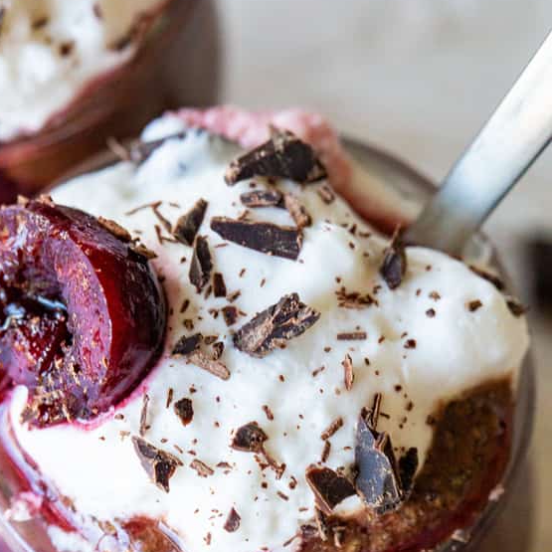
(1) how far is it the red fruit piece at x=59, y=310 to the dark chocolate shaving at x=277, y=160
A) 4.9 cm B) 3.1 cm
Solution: B) 3.1 cm
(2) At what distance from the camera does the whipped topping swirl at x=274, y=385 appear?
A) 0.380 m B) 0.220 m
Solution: B) 0.220 m
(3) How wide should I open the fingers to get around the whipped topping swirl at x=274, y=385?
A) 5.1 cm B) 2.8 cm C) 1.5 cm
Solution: A) 5.1 cm
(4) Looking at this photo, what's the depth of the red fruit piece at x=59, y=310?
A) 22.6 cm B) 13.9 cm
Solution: A) 22.6 cm
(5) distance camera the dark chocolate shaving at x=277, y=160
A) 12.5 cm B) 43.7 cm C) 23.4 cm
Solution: C) 23.4 cm
